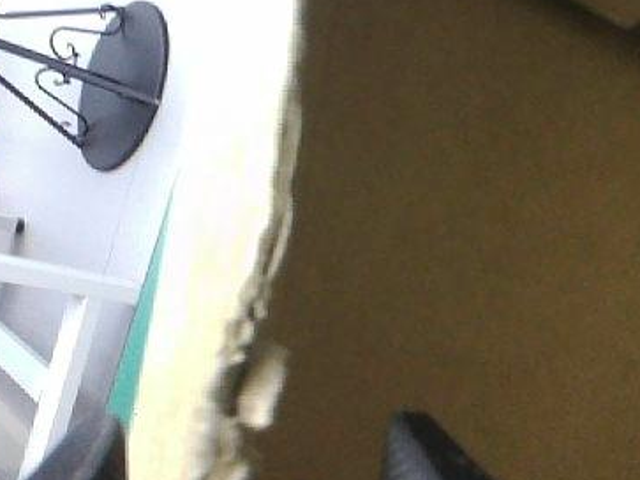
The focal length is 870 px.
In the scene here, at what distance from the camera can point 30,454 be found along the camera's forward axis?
2197 mm

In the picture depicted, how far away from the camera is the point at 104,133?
2.682 meters

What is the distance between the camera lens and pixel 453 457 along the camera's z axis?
103 millimetres

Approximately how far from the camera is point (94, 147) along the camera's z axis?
2.709 metres

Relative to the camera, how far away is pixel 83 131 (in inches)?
109.41

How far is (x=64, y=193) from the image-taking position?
280.4cm

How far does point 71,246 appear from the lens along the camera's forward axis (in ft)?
8.792

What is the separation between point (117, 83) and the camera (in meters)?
2.600

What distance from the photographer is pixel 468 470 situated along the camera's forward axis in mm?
100
